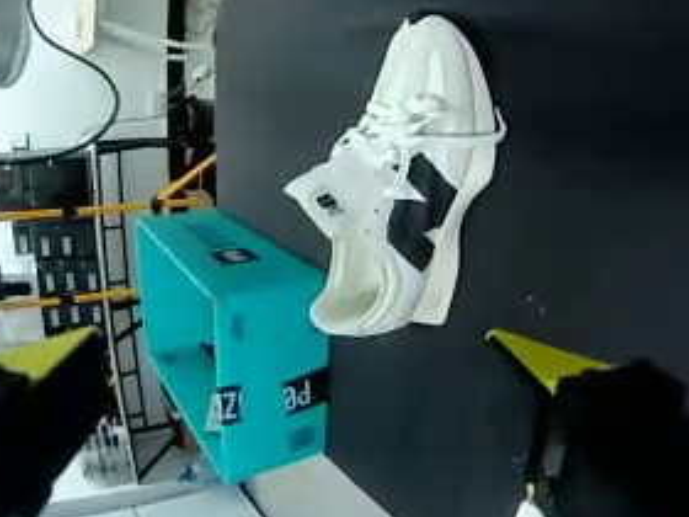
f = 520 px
Q1. Does the camera see the spot at (99,281) at a greater distance than the spot at (355,350)?
A1. yes

Q2. Which is farther from the spot the photo was taken from, the spot at (517,508) or the spot at (412,375)?
A2. the spot at (412,375)

Q3. Camera distance of the spot at (419,331)? A rough figure will do.
A3. about 53 cm

